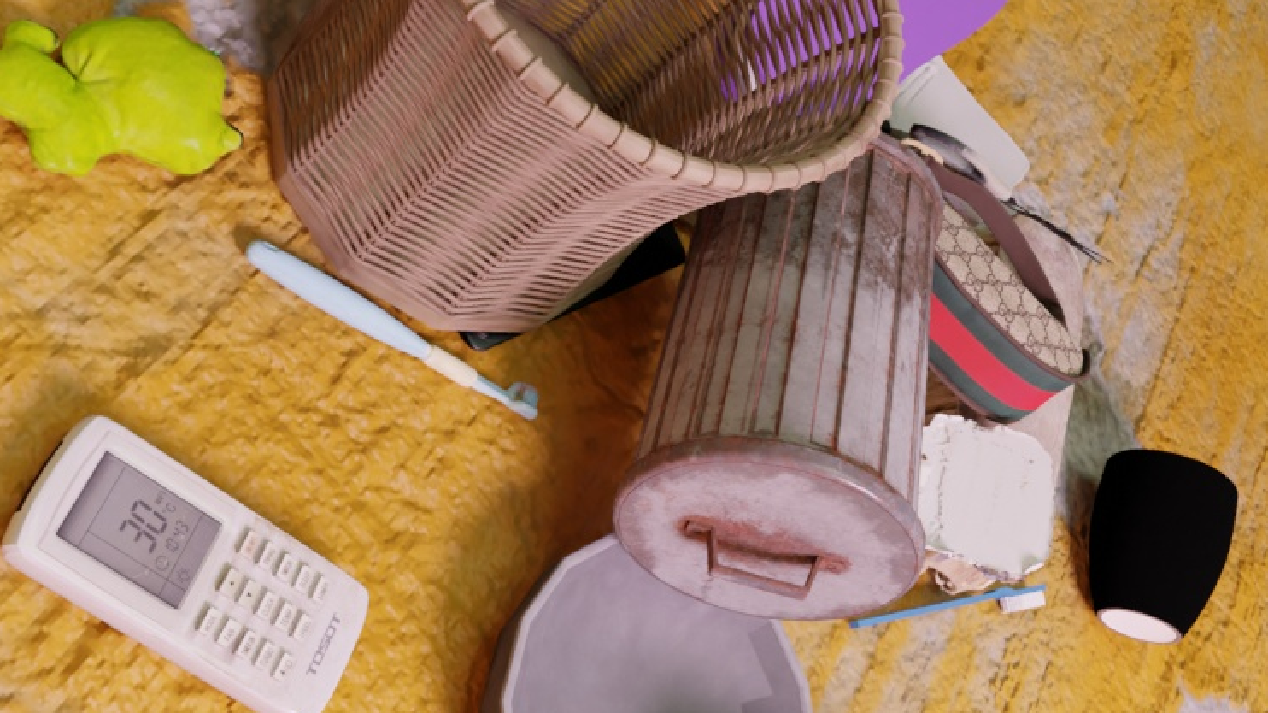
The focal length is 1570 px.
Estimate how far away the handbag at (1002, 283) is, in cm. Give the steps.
Edges: (906, 143), (1042, 405)
True size across the view ≈ 16.8 cm
Apparent size = √((1042 - 906)² + (405 - 143)²) = 295 px
Distance = focal length × true size / apparent size = 1570 × 16.8 / 295 = 89.4 cm
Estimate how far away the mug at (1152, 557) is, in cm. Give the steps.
Edges: (1161, 450), (1161, 643)
True size across the view ≈ 12.2 cm
Apparent size = 643 - 450 = 193 px
Distance = focal length × true size / apparent size = 1570 × 12.2 / 193 = 99.2 cm
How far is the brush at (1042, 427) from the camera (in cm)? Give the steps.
Edges: (1026, 214), (963, 594)
True size across the view ≈ 23.2 cm
Apparent size = √((1026 - 963)² + (594 - 214)²) = 385 px
Distance = focal length × true size / apparent size = 1570 × 23.2 / 385 = 94.6 cm
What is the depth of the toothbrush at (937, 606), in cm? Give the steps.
Edges: (848, 623), (1043, 602)
True size across the view ≈ 10.9 cm
Apparent size = √((1043 - 848)² + (623 - 602)²) = 196 px
Distance = focal length × true size / apparent size = 1570 × 10.9 / 196 = 87.3 cm
